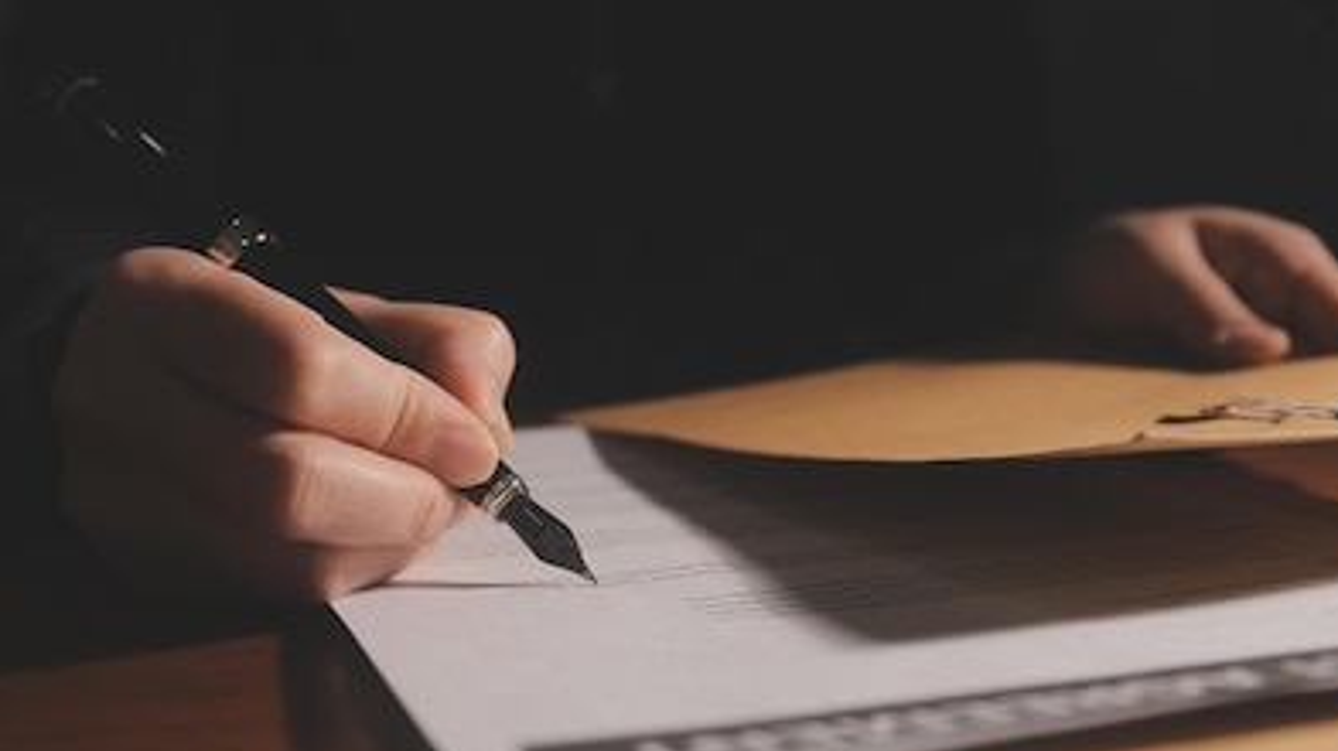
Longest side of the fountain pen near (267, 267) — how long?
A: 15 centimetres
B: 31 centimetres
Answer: A: 15 centimetres
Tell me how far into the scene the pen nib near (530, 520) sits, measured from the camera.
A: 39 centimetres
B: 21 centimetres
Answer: A: 39 centimetres
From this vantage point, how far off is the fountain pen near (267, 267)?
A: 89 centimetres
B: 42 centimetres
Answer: B: 42 centimetres
